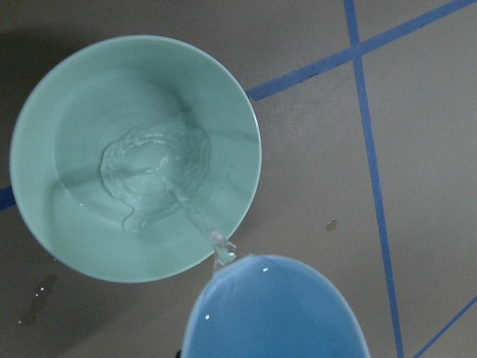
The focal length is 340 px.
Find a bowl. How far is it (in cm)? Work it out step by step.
Position in the image: (75, 97)
Edge pixels: (10, 159), (261, 159)
Span in pixels = 261 - 10 = 251 px
Real span: about 12.0 cm
Depth = focal length * real span / span in pixels = 340 * 12.0 / 251 = 16.3 cm
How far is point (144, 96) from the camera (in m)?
0.197
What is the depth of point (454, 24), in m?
0.320
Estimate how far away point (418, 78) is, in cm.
31.3
